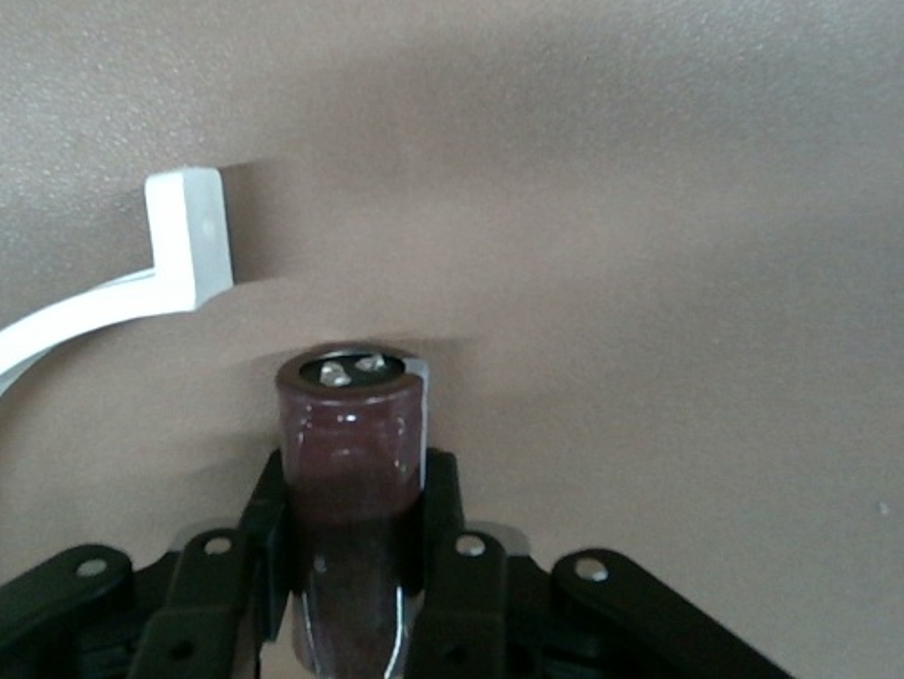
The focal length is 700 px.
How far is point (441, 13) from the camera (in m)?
0.14
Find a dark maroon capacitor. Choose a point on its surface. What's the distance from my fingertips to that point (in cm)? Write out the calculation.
Where the fingertips would meet: at (360, 517), depth ≈ 16.4 cm
Dark maroon capacitor: at (352, 399), depth ≈ 12.4 cm
Ahead = object depth − fingertip depth = 12.4 − 16.4 = -4.0 cm
Right of the fingertips ≈ 0.1 cm
Down from the fingertips ≈ -3.6 cm
Straight-line distance = √(ahead² + right² + down²) = √((-4.0)² + 0.1² + (-3.6)²) = 5.4 cm
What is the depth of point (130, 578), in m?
0.11
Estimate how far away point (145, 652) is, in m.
0.09
